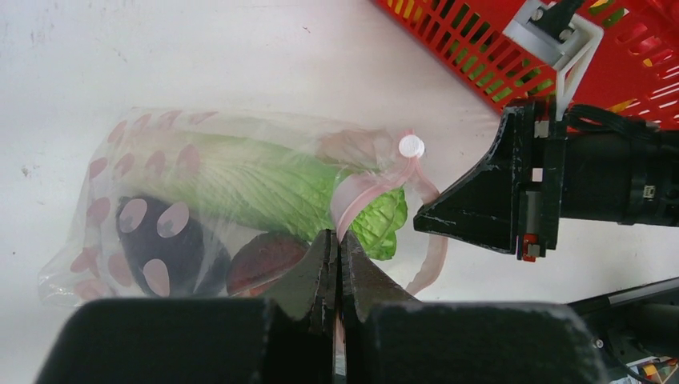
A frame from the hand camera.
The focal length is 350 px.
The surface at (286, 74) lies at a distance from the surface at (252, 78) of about 4.0 cm.
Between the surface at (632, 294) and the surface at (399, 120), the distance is 38.0 cm.
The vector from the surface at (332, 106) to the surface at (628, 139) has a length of 30.2 cm.
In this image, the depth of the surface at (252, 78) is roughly 41.7 cm.
